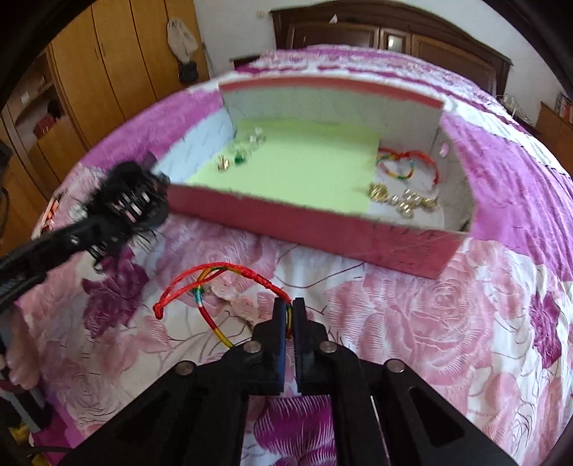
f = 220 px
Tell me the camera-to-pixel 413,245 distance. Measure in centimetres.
approximately 11.5cm
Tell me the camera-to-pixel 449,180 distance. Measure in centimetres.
approximately 15.3cm
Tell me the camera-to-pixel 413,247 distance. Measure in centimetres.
approximately 11.7cm
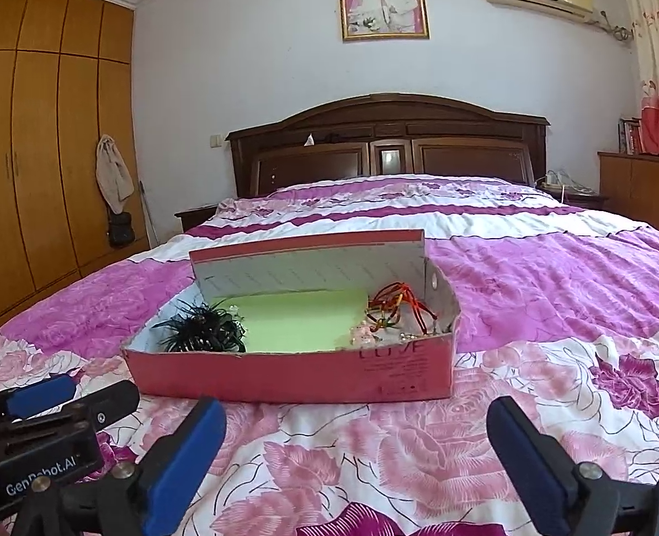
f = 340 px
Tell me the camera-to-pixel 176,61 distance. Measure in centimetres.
approximately 200.5cm
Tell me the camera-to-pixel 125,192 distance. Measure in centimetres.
approximately 210.3cm
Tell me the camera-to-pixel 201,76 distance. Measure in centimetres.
approximately 202.7cm
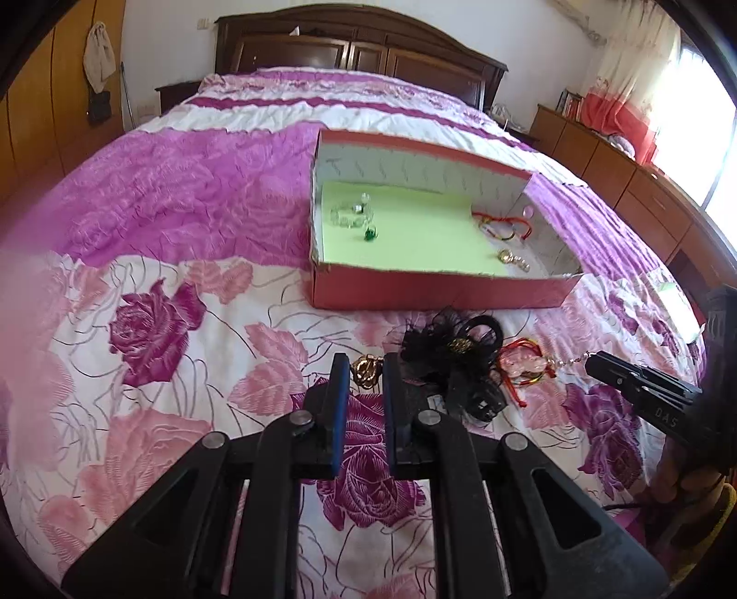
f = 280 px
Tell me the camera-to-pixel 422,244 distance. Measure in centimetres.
approximately 28.4cm
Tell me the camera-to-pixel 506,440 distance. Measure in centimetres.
approximately 6.1cm
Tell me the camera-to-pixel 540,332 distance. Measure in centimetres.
approximately 22.9cm
